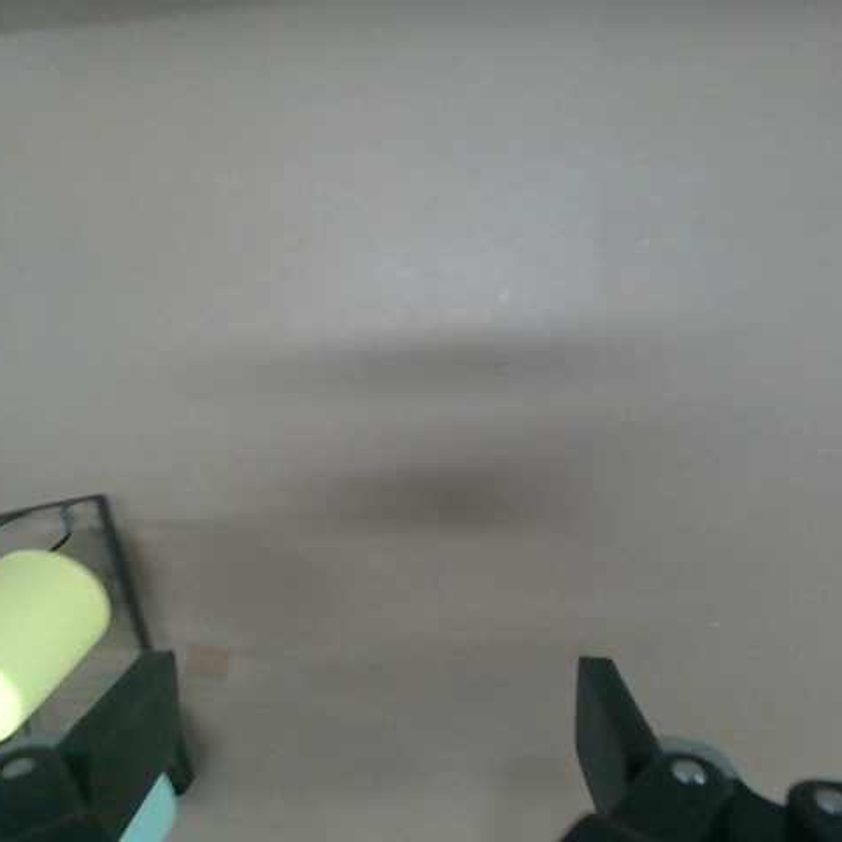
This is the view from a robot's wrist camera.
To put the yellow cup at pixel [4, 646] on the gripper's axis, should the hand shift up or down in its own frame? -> It's down.
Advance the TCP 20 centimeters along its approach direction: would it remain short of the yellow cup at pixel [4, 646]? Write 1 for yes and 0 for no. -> 0
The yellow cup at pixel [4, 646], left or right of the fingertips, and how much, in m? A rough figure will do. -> 0.20 meters to the left or so.
